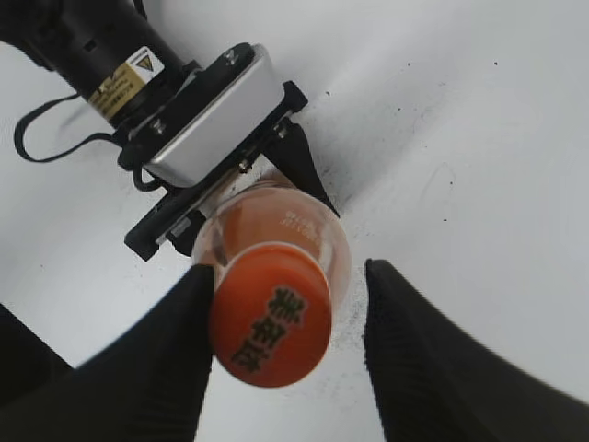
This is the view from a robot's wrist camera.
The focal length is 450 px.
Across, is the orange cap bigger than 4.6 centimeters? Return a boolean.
false
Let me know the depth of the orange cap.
about 10.2 centimeters
